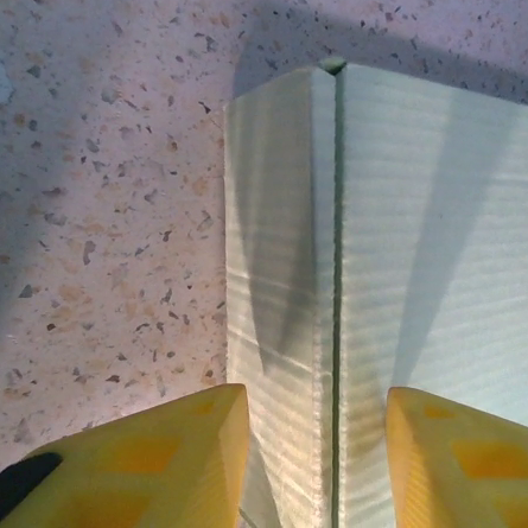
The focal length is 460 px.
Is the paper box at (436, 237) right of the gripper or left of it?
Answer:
Right
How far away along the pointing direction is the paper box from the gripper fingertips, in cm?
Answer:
2.4 cm
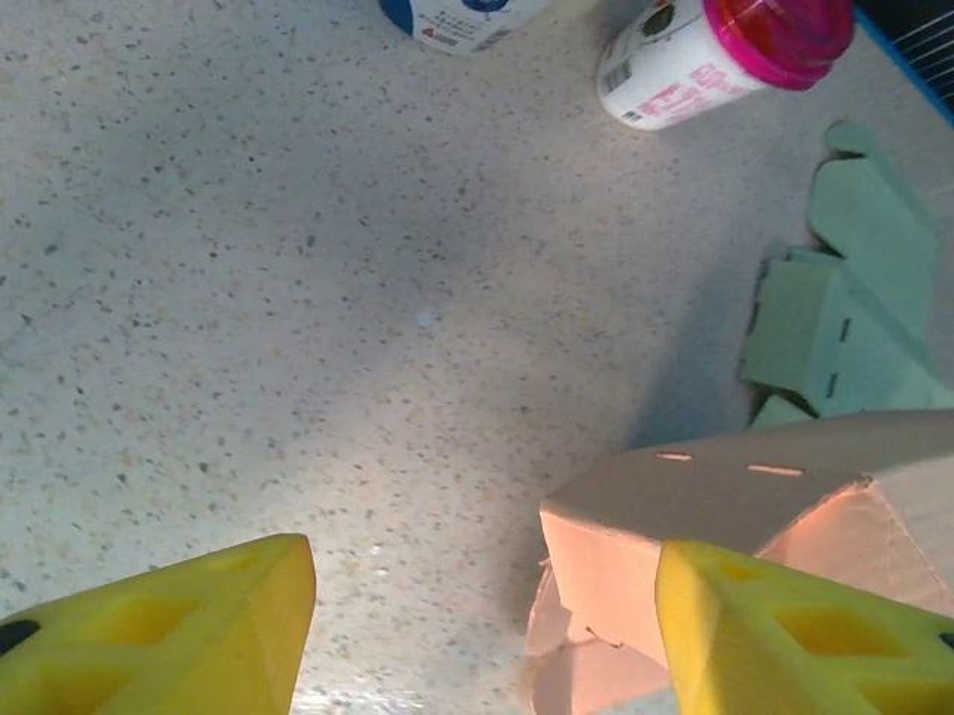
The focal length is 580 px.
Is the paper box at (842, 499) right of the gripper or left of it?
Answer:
Right
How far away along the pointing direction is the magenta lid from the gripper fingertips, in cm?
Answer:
24.7 cm
